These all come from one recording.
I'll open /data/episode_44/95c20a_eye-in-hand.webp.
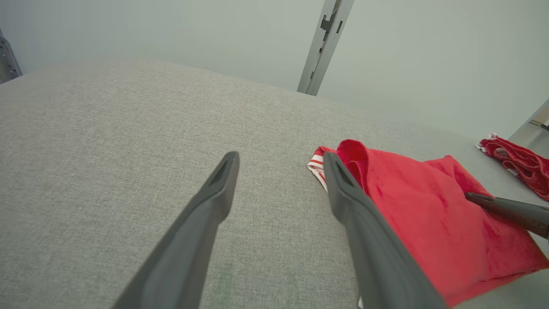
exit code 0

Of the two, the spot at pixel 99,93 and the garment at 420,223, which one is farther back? the spot at pixel 99,93
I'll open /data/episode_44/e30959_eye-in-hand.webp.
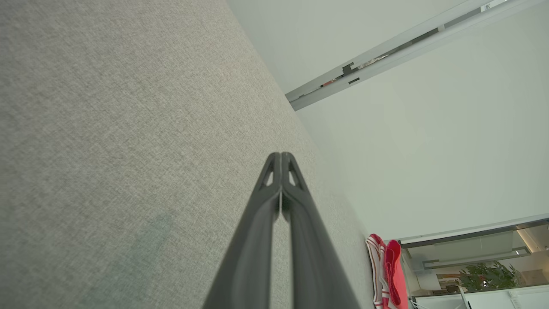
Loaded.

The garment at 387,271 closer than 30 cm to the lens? no
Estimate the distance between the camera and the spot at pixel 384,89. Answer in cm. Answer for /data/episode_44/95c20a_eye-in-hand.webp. 74.8 cm
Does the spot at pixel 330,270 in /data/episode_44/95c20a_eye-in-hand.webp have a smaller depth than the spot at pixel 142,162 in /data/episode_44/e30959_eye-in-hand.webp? no
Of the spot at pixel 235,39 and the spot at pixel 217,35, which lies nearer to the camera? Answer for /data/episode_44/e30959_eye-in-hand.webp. the spot at pixel 217,35
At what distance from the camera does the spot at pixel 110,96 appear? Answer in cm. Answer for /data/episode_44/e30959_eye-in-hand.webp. 13.8 cm
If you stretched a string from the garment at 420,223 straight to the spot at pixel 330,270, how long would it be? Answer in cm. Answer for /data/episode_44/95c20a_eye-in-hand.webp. 9.6 cm
